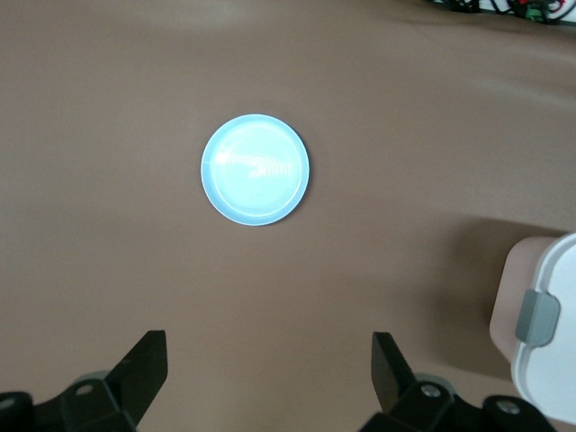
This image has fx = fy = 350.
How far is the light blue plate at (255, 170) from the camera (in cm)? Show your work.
Real span ≈ 18.5 cm
Edge pixels: (255, 114), (255, 225)
Span in the image = 225 - 114 = 111 px
Depth = focal length × real span / span in the image = 350 × 18.5 / 111 = 58.3 cm
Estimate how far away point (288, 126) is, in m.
0.572
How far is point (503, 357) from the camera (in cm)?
57.3
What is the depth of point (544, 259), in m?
0.418
